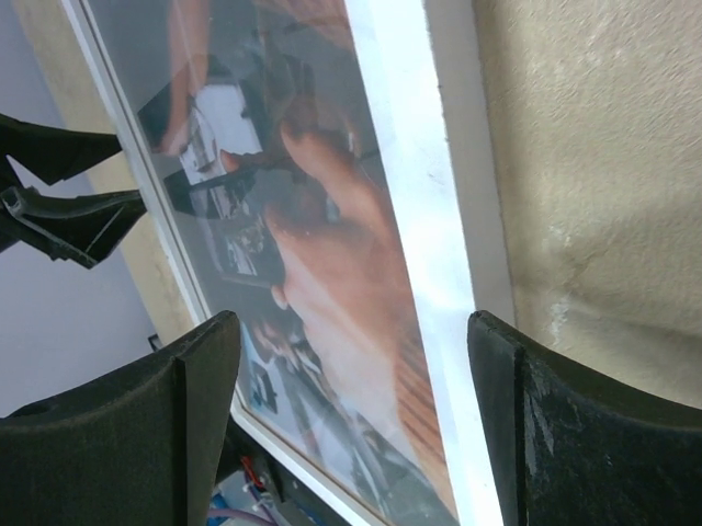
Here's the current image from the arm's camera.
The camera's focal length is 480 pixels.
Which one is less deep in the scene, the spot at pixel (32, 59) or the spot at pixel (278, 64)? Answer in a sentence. Pretty sure it's the spot at pixel (278, 64).
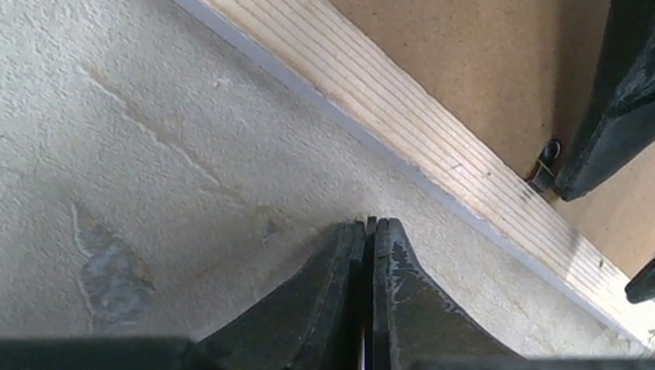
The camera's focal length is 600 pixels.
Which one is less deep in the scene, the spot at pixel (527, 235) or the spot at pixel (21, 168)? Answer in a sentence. Pretty sure it's the spot at pixel (21, 168).
